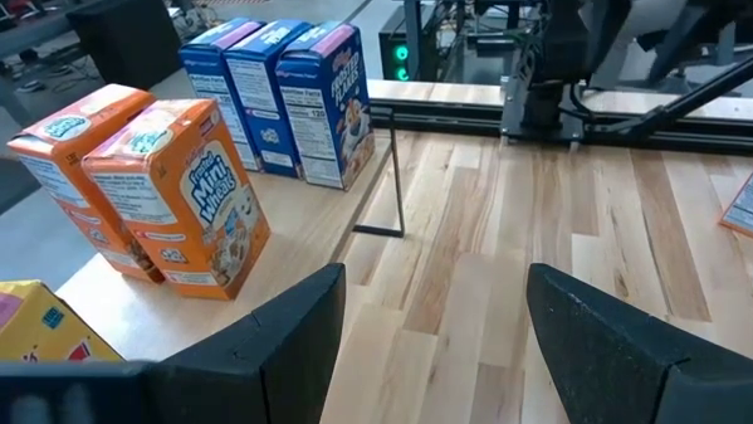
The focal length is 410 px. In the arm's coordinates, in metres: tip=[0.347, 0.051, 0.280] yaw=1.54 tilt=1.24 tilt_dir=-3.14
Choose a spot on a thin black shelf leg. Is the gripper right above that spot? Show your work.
Thin black shelf leg: at (396, 171)
Going straight down, the gripper lands: below the image
Offset right in the image ≈ -0.045 m
Offset up in the image ≈ 0.383 m
Image right, in the arm's axes = (cos(yaw), sin(yaw)) = (cos(1.54), sin(1.54)) = (0.031, 1.000)
Image up, in the arm's axes = (-sin(yaw), cos(yaw)) = (-1.000, 0.031)
Move = offset right * image right + offset up * image up = -0.045 * (0.031, 1.000) + 0.383 * (-1.000, 0.031) = (-0.384, -0.033) m
Target = tip + move = (0.347, 0.051) + (-0.384, -0.033) = (-0.037, 0.018) m
Length of the move = sqrt((-0.384)^2 + (-0.033)^2) = 0.385 m
Lined up (within 0.02 m)? 0.385 >= 0.02, so no
